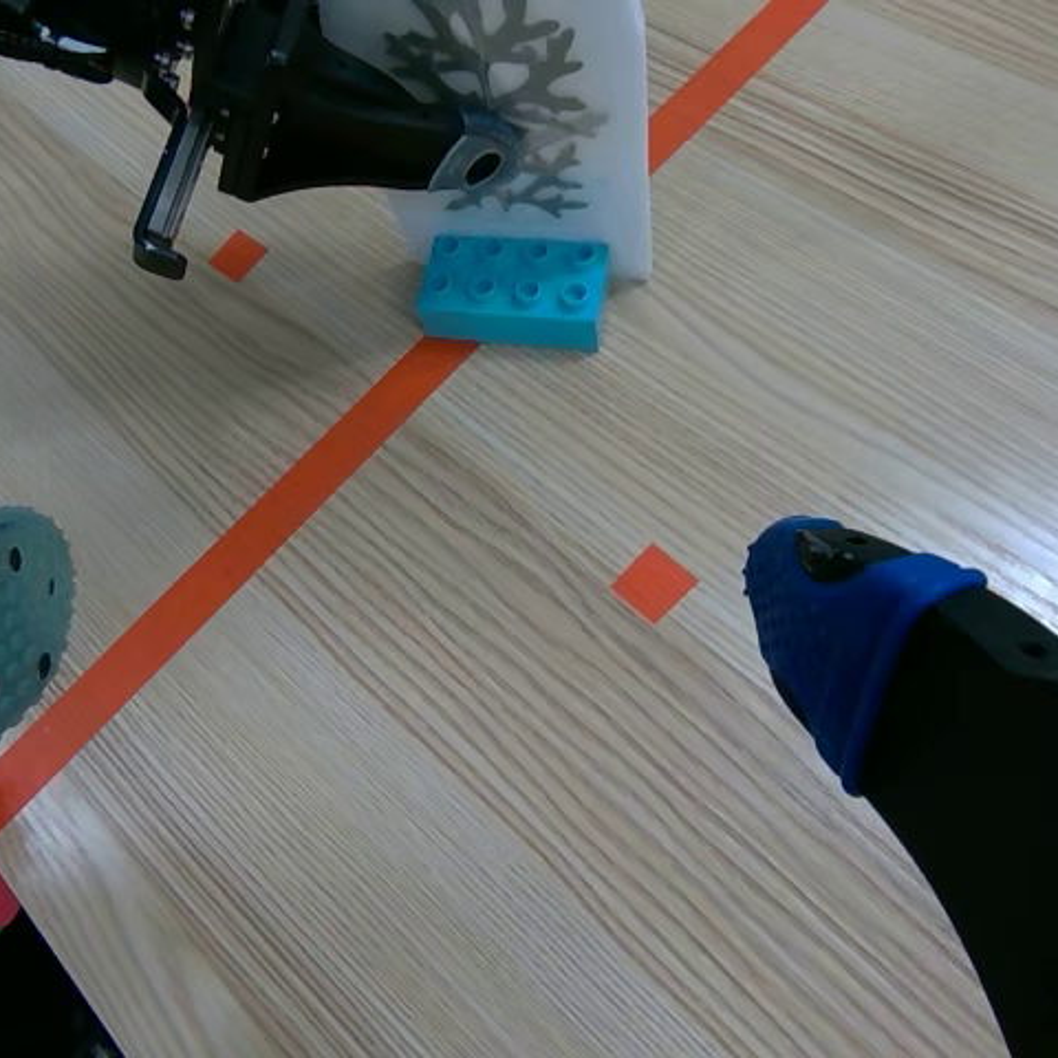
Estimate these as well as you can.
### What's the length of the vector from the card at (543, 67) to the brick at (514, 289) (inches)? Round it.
3

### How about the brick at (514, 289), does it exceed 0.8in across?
Yes

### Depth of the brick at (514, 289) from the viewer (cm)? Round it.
31

